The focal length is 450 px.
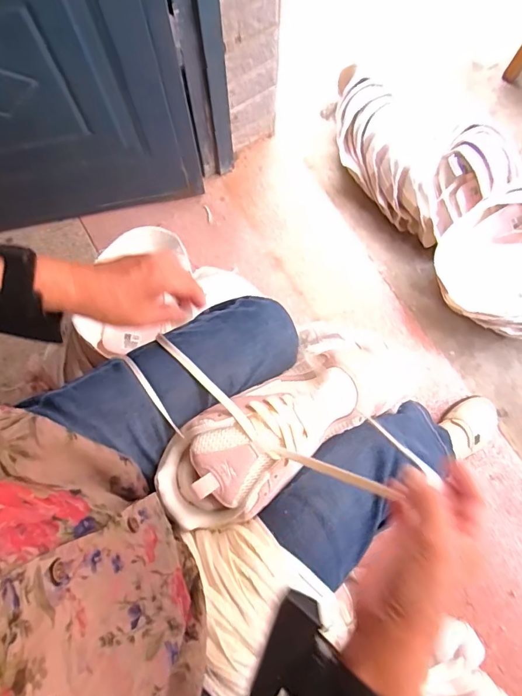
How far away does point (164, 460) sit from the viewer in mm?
438

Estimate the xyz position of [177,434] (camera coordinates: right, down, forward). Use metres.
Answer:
(-0.083, 0.086, 0.445)

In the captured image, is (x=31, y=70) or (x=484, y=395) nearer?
(x=31, y=70)

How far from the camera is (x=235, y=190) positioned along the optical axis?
1.032 metres

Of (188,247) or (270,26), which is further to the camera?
(188,247)

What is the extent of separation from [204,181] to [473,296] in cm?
62.6

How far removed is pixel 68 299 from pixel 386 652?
322 millimetres

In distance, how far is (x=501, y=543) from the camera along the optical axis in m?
0.830

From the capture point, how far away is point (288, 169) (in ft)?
3.455

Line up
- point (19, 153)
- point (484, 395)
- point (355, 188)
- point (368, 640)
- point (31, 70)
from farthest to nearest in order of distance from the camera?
point (355, 188)
point (484, 395)
point (19, 153)
point (31, 70)
point (368, 640)

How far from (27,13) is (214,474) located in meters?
0.623

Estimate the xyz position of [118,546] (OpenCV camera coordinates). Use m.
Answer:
(-0.101, 0.141, 0.319)

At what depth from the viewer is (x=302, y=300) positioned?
0.946m

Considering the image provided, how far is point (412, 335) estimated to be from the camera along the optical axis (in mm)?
932

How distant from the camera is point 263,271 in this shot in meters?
0.972

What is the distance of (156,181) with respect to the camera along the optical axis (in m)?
0.941

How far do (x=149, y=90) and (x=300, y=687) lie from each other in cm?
82.3

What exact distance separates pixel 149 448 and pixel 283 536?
0.151 meters

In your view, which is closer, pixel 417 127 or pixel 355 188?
pixel 417 127

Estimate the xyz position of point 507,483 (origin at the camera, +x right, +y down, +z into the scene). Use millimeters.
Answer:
(471, 260, 861)

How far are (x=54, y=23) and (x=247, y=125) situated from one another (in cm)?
46.4

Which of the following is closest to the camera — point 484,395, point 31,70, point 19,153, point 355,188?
point 31,70

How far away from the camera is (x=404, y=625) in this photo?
25.8cm
